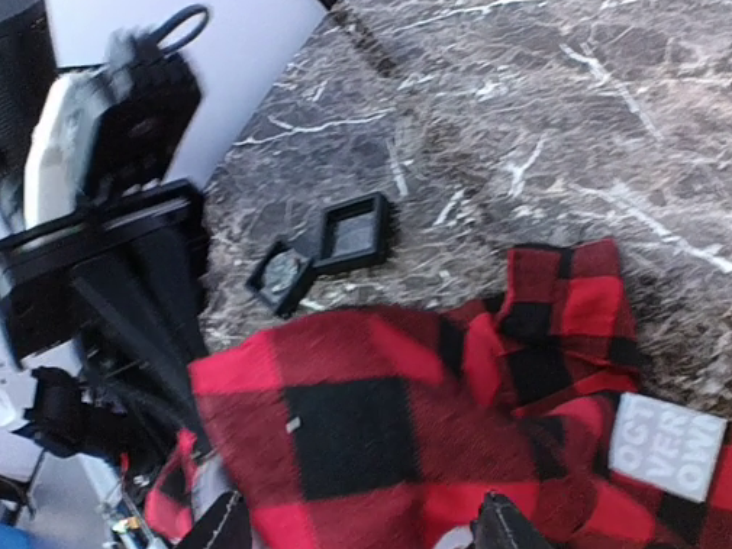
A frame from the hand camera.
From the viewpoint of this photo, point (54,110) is 13 cm away.
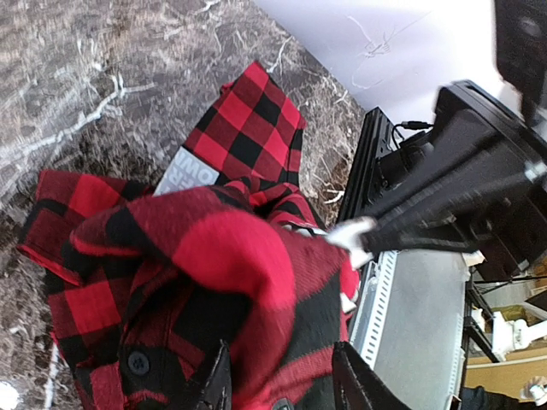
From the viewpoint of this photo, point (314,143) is 46 cm away.
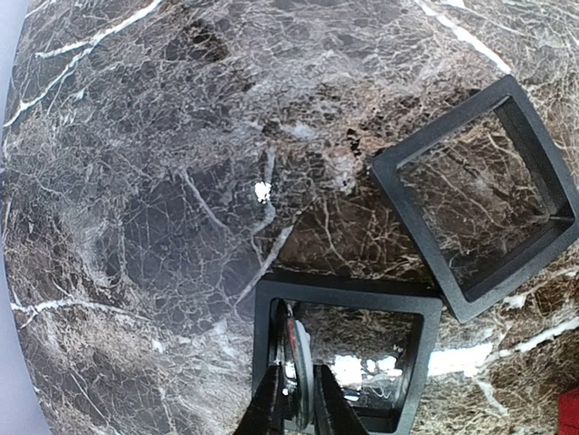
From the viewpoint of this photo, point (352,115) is 12 cm away.
